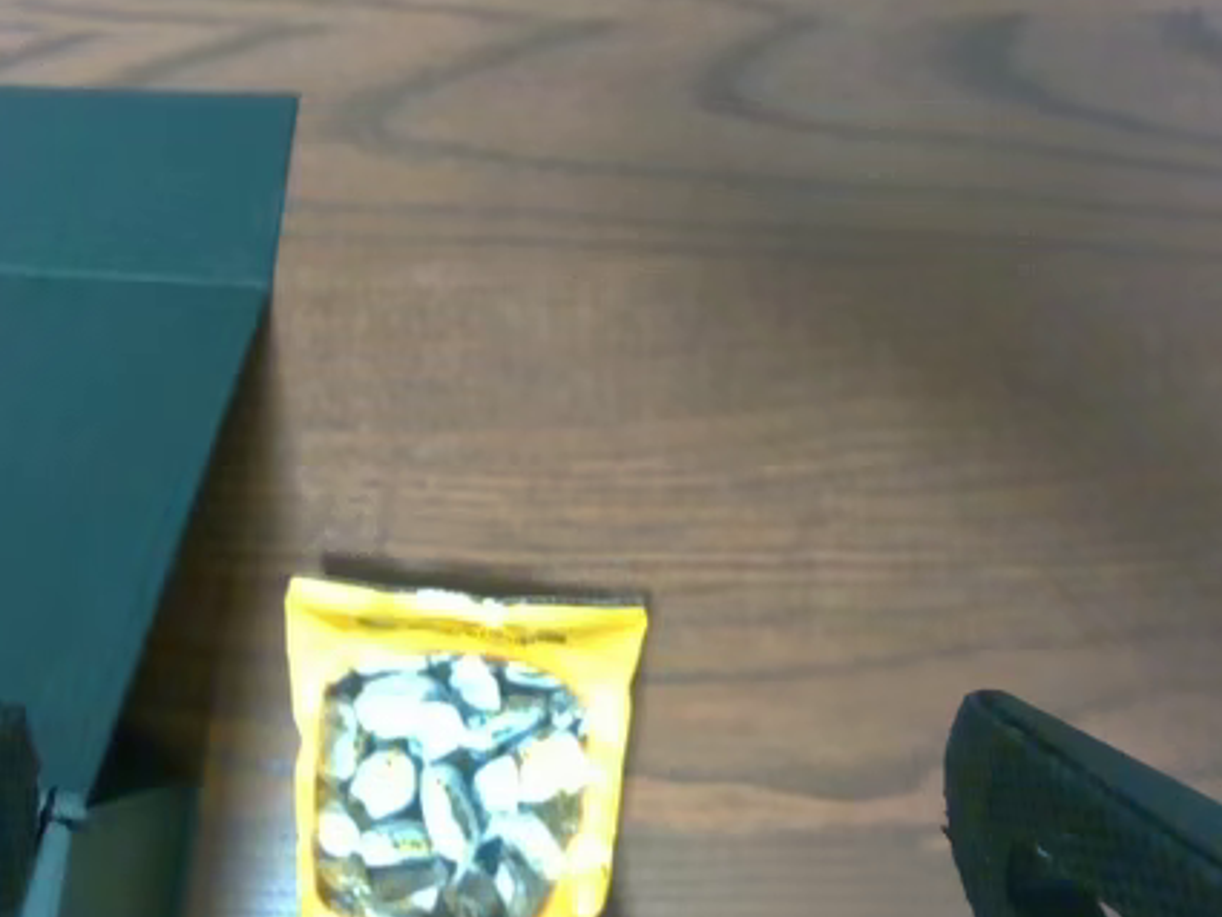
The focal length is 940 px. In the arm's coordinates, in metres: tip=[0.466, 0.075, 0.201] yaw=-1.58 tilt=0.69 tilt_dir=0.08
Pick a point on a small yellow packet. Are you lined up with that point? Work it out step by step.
Small yellow packet: pixel (464, 691)
Spot straight below the gripper: (523, 710)
Offset right in the image ~ -0.017 m
Offset up in the image ~ 0.006 m
Image right, in the arm's axes = (cos(yaw), sin(yaw)) = (cos(-1.58), sin(-1.58)) = (-0.009, -1.000)
Image up, in the arm's axes = (-sin(yaw), cos(yaw)) = (1.000, -0.009)
Move = offset right * image right + offset up * image up = -0.017 * (-0.009, -1.000) + 0.006 * (1.000, -0.009) = (0.006, 0.017) m
Target = tip + move = (0.466, 0.075) + (0.006, 0.017) = (0.472, 0.092) m
Length of the move = sqrt(0.006**2 + 0.017**2) = 0.018 m
Lined up (within 0.02 m)? 0.018 < 0.02, so yes
